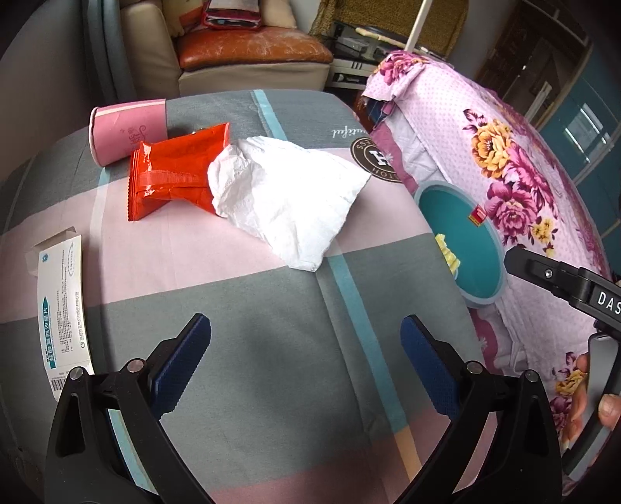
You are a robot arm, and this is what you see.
Quick one: depth of the spot at [198, 153]? Tell me briefly.
Somewhere near 0.173 metres.
Report the depth value at the spot at [435, 419]. Tell me briefly.
It's 0.145 metres away.
What's the camera's distance to the spot at [221, 210]? Tell me briefly.
0.172 metres, roughly.
